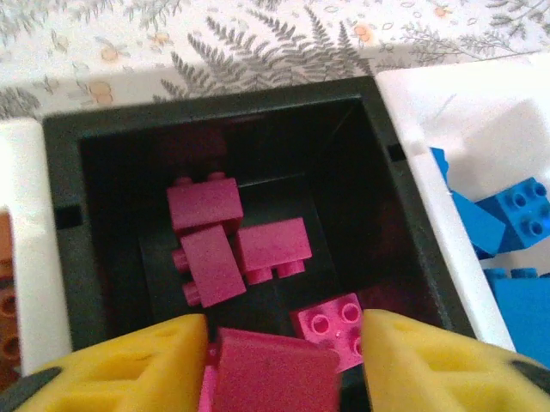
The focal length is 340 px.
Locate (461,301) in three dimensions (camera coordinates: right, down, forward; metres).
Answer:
(0.064, 0.033, 0.115)

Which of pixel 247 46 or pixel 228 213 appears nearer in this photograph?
pixel 228 213

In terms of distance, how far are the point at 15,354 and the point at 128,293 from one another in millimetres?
57

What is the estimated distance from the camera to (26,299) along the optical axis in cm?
8.9

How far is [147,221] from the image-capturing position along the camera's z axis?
0.556 ft

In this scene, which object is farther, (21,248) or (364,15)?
(364,15)

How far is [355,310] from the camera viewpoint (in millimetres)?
161

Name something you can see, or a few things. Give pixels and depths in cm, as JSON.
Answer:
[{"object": "pink brick", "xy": [275, 369], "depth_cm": 8.7}]

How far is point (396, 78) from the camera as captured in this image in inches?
5.37

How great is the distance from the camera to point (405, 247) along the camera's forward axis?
0.403 feet

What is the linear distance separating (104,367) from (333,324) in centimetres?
11.1

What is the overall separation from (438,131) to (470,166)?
0.058 m

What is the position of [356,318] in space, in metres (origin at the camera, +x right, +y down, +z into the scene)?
(0.037, 0.053, 0.159)

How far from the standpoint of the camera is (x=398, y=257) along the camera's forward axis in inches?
5.04

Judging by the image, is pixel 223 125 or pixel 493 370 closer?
pixel 493 370

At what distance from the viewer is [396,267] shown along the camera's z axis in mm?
131

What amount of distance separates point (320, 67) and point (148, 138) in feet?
0.507

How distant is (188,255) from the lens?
14.2 cm
